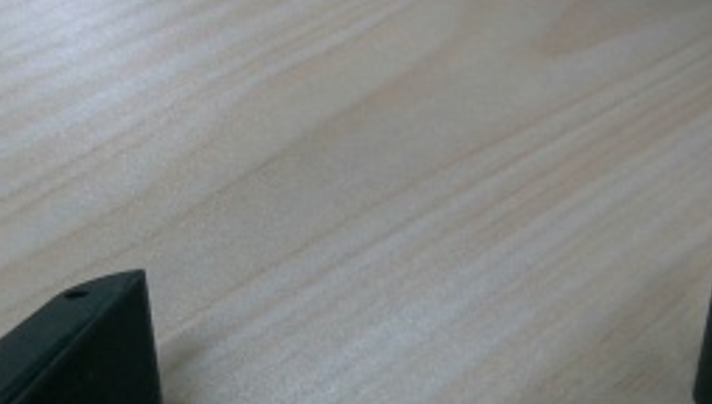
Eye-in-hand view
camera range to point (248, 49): 15 cm
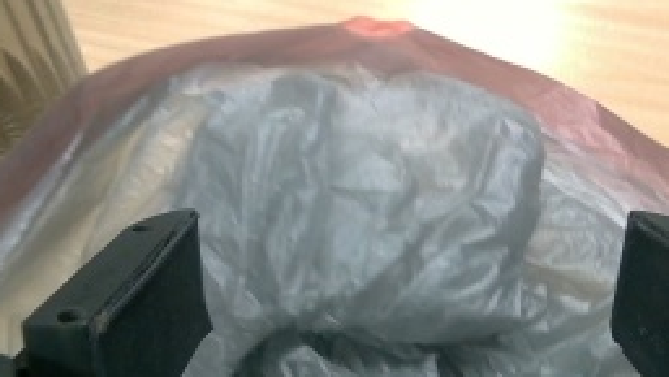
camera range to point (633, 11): 29 cm
